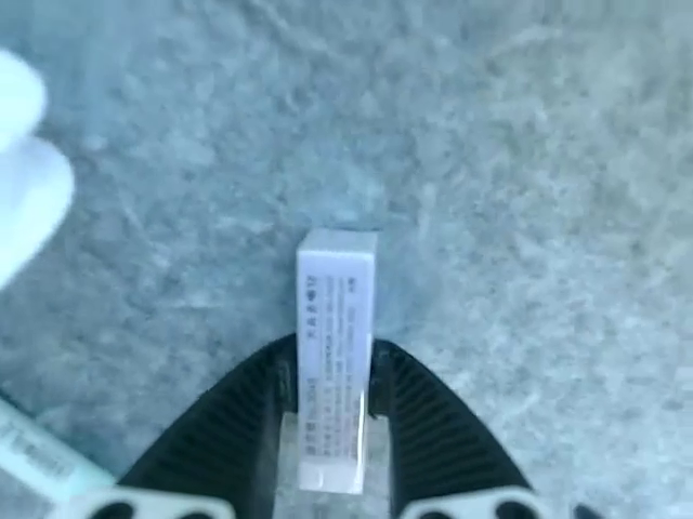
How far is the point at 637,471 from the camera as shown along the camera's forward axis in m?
0.132

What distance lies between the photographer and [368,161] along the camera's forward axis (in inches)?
4.13

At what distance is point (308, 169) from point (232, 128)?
0.058 ft

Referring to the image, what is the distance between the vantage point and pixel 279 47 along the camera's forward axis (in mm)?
98

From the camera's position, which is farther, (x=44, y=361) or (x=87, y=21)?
(x=44, y=361)

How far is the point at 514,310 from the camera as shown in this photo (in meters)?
0.116

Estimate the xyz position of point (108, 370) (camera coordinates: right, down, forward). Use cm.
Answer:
(-6.3, 2.8, 12.3)

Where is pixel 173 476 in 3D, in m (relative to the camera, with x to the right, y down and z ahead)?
(-0.031, 0.036, 0.081)

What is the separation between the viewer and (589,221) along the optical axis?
4.29 inches

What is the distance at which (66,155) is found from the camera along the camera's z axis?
4.15 inches

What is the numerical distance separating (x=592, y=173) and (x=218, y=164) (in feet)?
0.265

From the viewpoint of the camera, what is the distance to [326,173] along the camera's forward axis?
0.106m

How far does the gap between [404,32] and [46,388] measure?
4.78 inches

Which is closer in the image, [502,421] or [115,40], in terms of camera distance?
[115,40]

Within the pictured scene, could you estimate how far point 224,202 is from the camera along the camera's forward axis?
10.8 centimetres

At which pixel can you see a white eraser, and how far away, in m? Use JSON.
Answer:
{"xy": [337, 346], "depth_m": 0.105}

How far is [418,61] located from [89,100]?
0.068m
